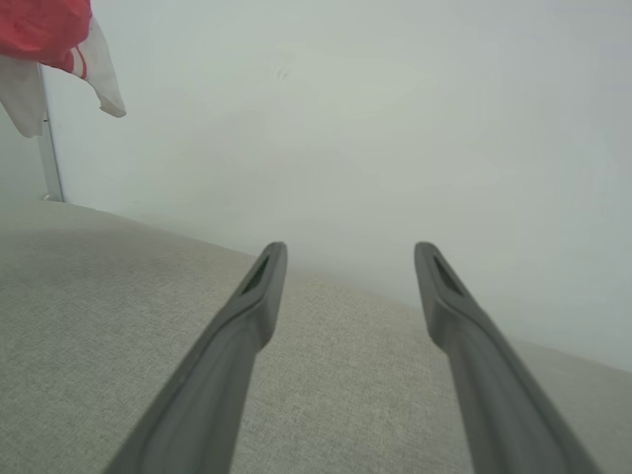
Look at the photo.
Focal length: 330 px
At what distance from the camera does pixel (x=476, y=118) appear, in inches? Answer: ~17.9 in.
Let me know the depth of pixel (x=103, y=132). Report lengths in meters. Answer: ~0.794 m.
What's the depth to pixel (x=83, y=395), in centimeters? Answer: ~22.9 cm.
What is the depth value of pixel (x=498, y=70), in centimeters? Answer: ~42.5 cm.
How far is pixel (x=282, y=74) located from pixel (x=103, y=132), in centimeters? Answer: ~50.5 cm.
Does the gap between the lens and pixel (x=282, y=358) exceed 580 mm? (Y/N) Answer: N.
